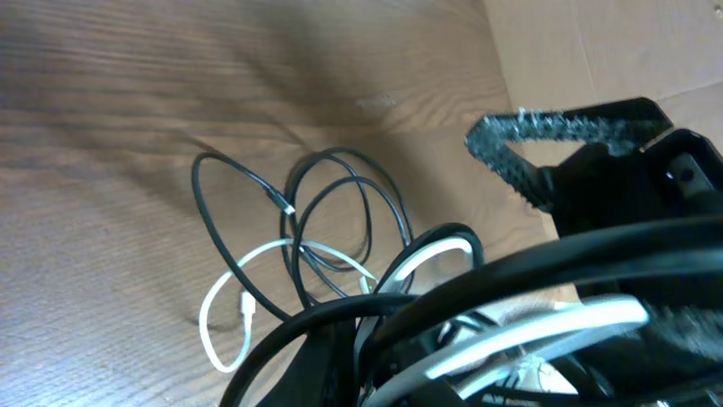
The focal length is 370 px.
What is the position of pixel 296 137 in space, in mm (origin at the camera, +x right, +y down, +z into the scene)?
(-71, -69, 383)

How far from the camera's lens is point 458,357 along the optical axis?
66 mm

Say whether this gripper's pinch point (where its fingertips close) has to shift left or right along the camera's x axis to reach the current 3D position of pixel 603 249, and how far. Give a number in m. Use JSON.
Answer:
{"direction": "right", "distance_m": 0.039}

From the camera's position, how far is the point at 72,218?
236mm

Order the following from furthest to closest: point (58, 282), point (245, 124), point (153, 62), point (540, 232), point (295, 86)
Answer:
point (540, 232)
point (295, 86)
point (245, 124)
point (153, 62)
point (58, 282)

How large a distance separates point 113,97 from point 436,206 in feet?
1.380

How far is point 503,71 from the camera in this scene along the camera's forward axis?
0.861 metres

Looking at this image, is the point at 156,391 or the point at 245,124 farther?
the point at 245,124

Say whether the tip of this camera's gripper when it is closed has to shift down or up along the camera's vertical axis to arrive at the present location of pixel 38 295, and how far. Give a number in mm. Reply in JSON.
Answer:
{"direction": "down", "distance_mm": 21}

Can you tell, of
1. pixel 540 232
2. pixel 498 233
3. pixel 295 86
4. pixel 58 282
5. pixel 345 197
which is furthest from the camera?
pixel 540 232

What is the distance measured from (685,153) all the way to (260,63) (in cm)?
34.1

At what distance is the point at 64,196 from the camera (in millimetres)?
235

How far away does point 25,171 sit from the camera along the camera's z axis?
0.732 feet

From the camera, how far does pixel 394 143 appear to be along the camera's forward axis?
50.7 centimetres

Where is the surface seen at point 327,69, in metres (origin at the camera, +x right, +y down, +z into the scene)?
(-0.044, -0.159, 0.433)

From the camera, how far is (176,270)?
0.277 m

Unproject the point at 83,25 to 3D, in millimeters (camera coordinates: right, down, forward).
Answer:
(-200, -127, 258)

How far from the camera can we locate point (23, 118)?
22.6 cm

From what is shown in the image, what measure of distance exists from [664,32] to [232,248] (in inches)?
32.64

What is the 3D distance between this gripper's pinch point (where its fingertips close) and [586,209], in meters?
0.136

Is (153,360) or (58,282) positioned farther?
(153,360)

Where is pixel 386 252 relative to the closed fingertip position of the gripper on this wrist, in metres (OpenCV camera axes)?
(0.029, 0.027, 0.363)

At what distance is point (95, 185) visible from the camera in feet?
0.813

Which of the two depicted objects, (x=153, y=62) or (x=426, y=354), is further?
(x=153, y=62)

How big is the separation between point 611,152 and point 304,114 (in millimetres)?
303

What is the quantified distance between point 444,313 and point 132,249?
261 millimetres

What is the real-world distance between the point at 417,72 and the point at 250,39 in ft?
0.982
